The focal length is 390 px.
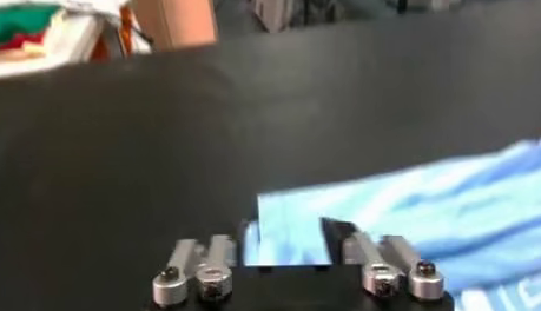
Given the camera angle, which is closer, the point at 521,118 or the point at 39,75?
the point at 521,118

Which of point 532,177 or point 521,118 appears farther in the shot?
point 521,118

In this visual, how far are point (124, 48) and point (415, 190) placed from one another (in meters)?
1.01

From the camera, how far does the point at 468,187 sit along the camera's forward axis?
0.28m

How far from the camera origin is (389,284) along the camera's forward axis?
15.6 cm

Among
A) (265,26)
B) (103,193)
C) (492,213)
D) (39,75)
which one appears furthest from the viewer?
(265,26)

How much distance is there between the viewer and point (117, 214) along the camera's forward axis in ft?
1.06

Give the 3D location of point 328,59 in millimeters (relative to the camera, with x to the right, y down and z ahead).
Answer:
(76, -127, 506)

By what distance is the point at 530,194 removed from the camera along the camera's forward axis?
0.27 metres

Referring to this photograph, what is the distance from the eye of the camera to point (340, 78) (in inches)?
18.30

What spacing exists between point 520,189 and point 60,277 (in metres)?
0.34

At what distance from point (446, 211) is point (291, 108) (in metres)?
0.20

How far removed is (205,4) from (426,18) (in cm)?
101.5

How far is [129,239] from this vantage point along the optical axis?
300mm

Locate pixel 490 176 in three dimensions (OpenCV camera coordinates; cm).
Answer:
(16.5, 1.5, 28.8)

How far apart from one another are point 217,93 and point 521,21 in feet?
1.48

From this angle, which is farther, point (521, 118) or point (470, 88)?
point (470, 88)

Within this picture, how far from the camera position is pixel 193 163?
366 millimetres

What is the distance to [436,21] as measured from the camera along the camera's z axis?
1.875ft

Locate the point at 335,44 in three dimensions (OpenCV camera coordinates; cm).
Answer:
(9.2, -15.7, 54.0)

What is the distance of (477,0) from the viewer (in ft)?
9.47

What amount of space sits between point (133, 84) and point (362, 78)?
0.29 meters

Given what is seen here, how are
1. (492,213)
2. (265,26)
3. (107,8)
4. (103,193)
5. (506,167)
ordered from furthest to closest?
1. (265,26)
2. (107,8)
3. (103,193)
4. (506,167)
5. (492,213)
